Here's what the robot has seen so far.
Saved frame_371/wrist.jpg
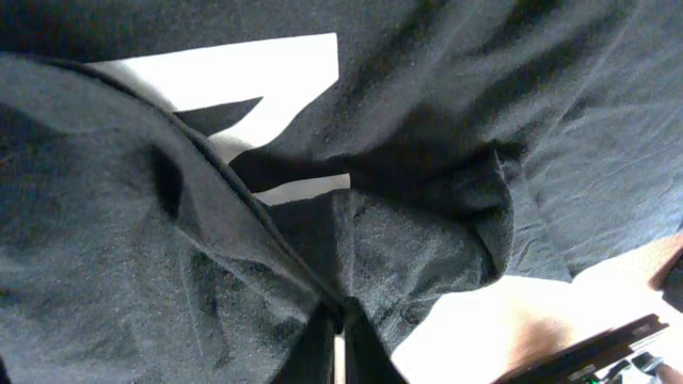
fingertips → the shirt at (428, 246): 5.3 centimetres
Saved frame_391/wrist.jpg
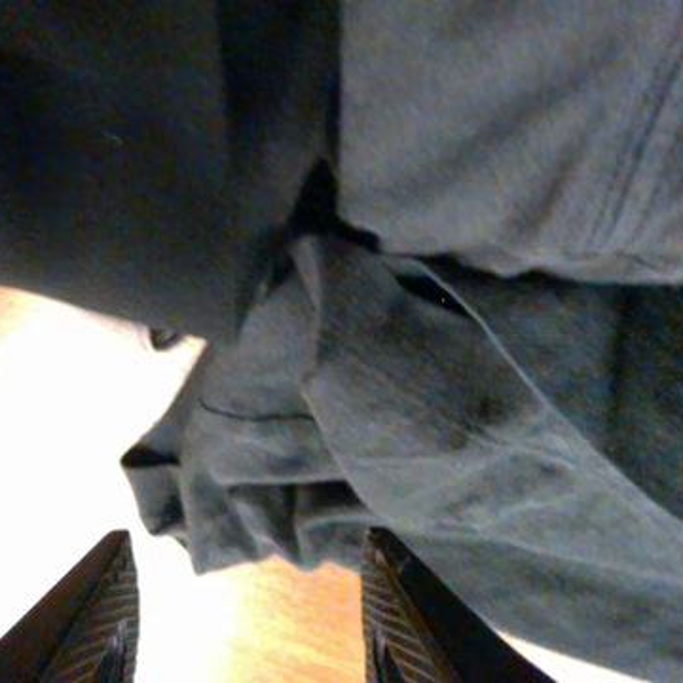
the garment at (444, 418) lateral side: right
